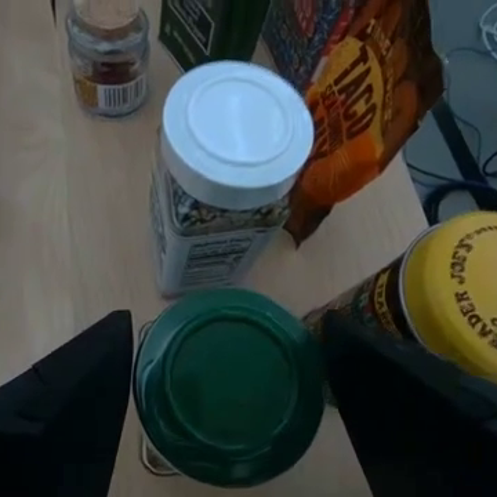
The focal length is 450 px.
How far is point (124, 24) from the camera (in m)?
0.204
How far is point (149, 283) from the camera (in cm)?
22.3
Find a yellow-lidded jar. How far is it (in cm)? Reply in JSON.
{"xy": [494, 298], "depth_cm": 11.7}
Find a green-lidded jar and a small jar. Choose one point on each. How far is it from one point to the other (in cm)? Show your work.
Green-lidded jar: at (228, 387), depth ≈ 8.1 cm
Small jar: at (109, 55), depth ≈ 21.2 cm
Difference across the image ≈ 12.5 cm
Depth difference = 21.2 - 8.1 = 13.1 cm
Straight-line distance = √(difference across the image² + depth difference²) = √(12.5² + 13.1²) = 18.1 cm
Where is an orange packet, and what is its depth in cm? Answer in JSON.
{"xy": [365, 95], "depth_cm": 17.2}
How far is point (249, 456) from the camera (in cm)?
7.8
